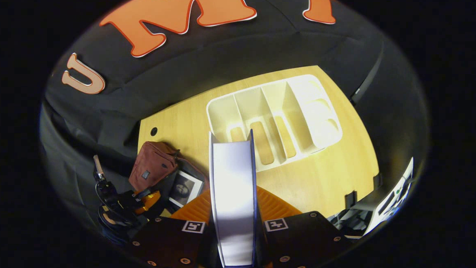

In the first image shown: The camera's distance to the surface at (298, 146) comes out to forty-two centimetres.
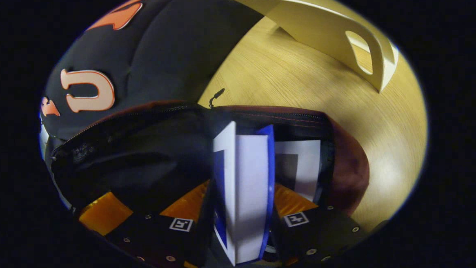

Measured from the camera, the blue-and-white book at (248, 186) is nine centimetres away.
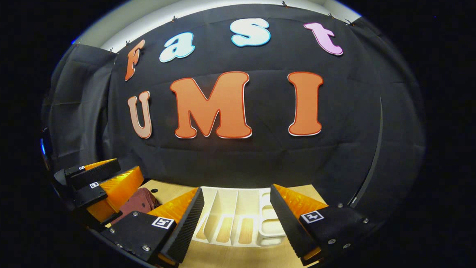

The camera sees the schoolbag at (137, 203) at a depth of thirty-nine centimetres.
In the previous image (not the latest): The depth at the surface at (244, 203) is nine centimetres.
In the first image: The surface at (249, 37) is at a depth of thirty centimetres.
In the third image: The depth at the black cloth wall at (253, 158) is sixty centimetres.
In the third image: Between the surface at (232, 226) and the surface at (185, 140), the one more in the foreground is the surface at (232, 226).
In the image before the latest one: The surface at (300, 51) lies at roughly nineteen centimetres from the camera.
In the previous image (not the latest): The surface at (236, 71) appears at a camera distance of thirty-four centimetres.
